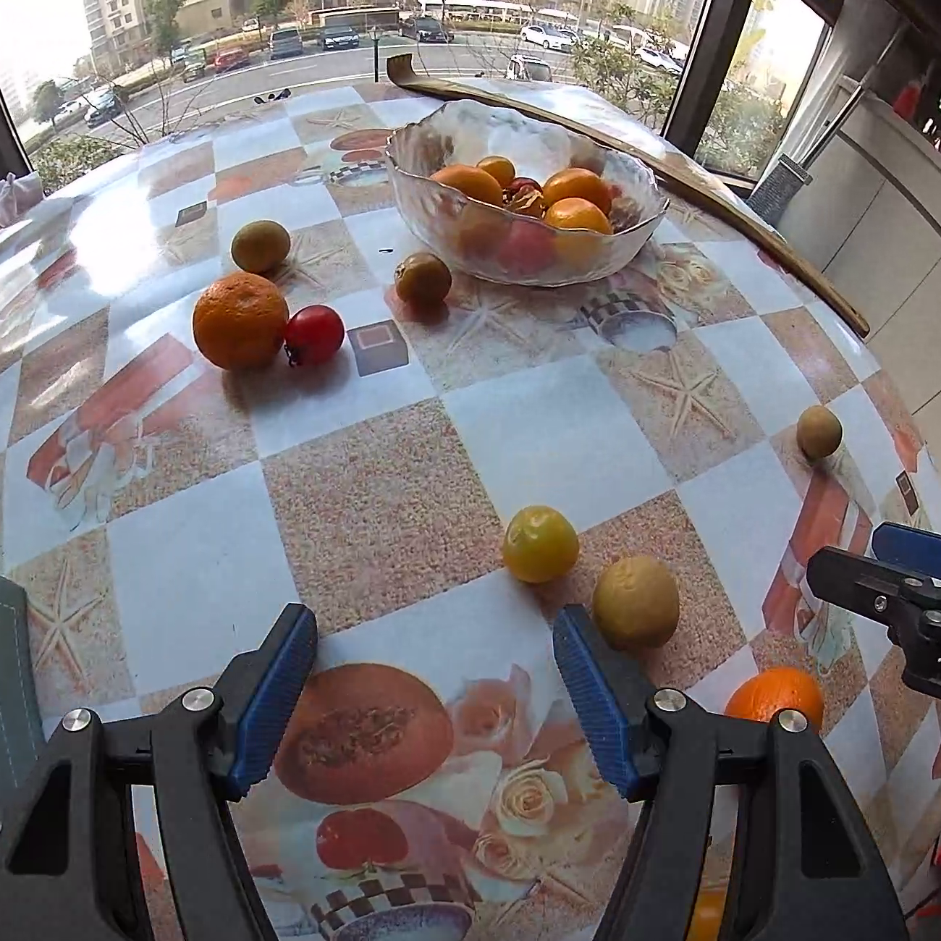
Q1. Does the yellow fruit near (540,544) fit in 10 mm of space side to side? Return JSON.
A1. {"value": false}

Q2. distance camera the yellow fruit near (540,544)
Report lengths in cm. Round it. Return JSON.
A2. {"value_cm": 12}

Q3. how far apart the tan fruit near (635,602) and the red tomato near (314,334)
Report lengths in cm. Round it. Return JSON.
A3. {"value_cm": 13}

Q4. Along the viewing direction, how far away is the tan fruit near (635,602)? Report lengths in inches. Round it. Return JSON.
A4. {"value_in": 4}

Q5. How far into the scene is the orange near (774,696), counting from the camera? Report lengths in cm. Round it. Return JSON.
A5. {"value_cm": 9}

